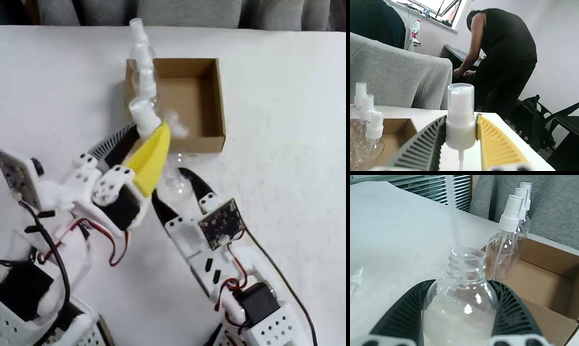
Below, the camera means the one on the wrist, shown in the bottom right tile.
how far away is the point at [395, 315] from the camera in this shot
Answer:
Roughly 92 mm from the viewpoint.
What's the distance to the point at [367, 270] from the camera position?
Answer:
Estimated at 308 mm.
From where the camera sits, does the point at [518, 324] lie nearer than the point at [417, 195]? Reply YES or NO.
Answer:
YES
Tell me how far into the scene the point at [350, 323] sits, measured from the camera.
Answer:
The point at [350, 323] sits about 233 mm away.
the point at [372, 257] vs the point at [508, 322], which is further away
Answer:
The more distant is the point at [372, 257].
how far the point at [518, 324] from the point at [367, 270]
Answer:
Approximately 283 mm.
